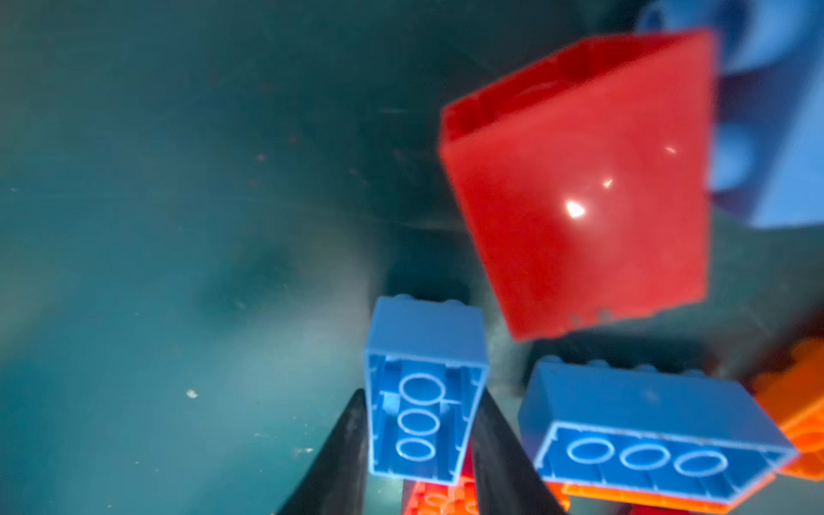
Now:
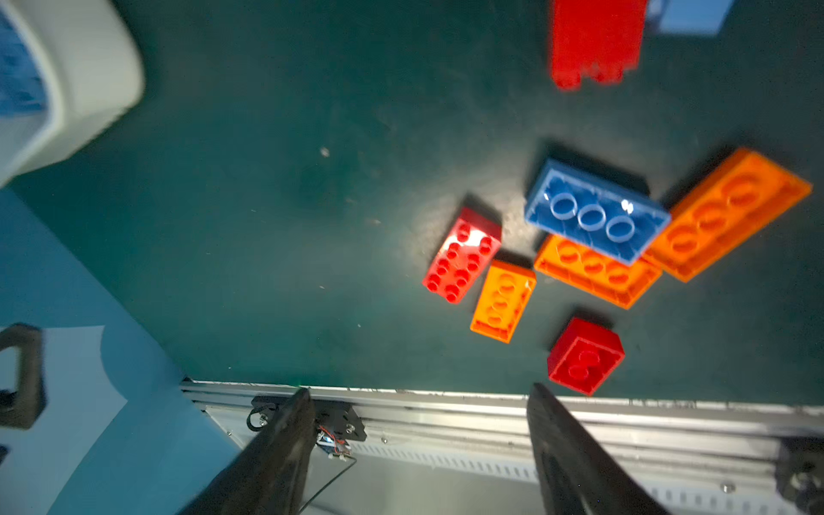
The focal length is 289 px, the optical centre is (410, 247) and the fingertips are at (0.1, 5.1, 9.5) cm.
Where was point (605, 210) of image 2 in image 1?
[667, 448]
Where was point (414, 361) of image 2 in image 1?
out of view
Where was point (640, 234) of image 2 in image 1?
[739, 467]
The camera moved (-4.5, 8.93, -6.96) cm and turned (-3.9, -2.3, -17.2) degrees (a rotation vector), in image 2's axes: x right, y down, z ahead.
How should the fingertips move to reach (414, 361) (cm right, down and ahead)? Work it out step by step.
Same point in image 1: out of view, so can't triangulate
Depth: about 30.1 cm
Right of the camera: about 0.4 cm
Down from the camera: about 11.0 cm
From the fingertips = (right, down, depth) - fingertips = (0.4, 11.0, 30.1) - (0.1, 5.1, 9.5) = (0.3, 5.9, 20.6) cm
Would the fingertips close on that exact spot? no
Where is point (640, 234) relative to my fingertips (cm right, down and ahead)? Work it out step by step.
Same point in image 1: (739, 467)
Lens distortion: small
Without the rotation = (739, 467) rotated by (3.9, 2.3, 17.2) degrees = (669, 531)
Shift in y = 531 - 234 = 297 px
Pixels from centre = 531 - 247 = 284 px
Depth = (focal length * move down - pixels from centre * move ahead) / shift = (289 * 8.93 - 284 * (-6.96)) / 297 = (2580.77 - (-1976.64)) / 297 = 4557.41 / 297 = 15.3 cm
Right of the camera = (x - centre x) * depth / focal length = (640 - 410) * 15.3 / 289 = 12.2 cm
Down from the camera = (y - centre y) * depth / focal length = (234 - 247) * 15.3 / 289 = -0.7 cm
From the fingertips = (right, down, depth) - fingertips = (12.2, -0.7, 15.3) - (0.1, 5.1, 9.5) = (12.1, -5.8, 5.8) cm
Would the fingertips close on that exact spot? no
